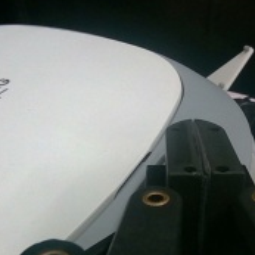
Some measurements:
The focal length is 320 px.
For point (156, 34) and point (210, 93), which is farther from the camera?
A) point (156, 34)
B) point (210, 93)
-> A
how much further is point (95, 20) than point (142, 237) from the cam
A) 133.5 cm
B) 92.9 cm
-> A
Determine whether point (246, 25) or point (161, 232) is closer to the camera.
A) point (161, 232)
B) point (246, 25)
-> A
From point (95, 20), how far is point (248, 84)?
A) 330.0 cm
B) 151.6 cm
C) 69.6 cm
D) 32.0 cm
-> C
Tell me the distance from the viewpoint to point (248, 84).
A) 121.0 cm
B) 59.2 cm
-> A
